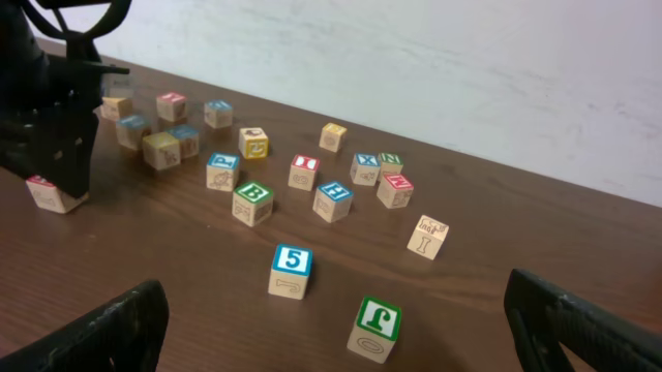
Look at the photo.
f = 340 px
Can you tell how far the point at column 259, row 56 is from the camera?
0.590 meters.
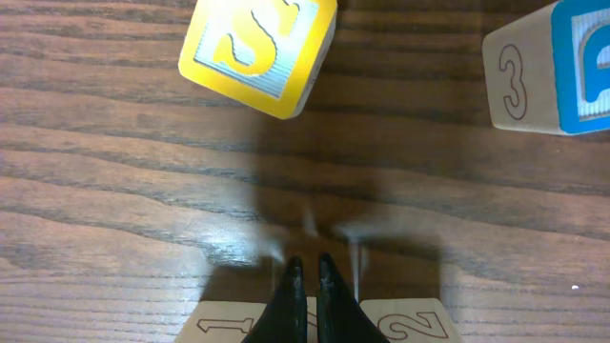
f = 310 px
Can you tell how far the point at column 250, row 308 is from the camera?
0.113 meters.
